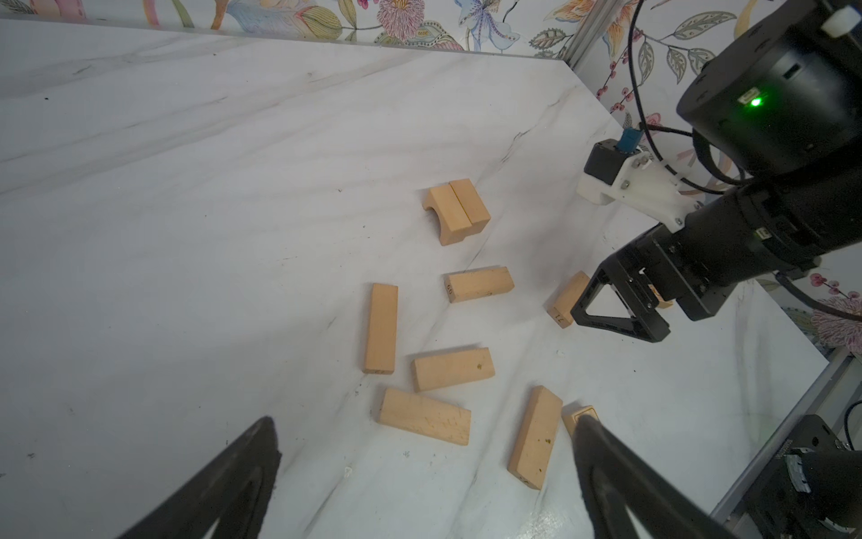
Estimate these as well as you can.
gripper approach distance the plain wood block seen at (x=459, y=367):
6 inches.
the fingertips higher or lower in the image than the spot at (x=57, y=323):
Lower.
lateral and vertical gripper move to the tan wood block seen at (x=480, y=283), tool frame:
You'd move 2 inches right and 3 inches down.
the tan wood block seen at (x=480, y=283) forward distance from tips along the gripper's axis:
9 inches.
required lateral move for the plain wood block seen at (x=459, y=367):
Right.
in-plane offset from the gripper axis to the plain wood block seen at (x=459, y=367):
1 inch to the right, then 5 inches down.
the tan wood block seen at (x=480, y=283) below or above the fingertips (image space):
Above.
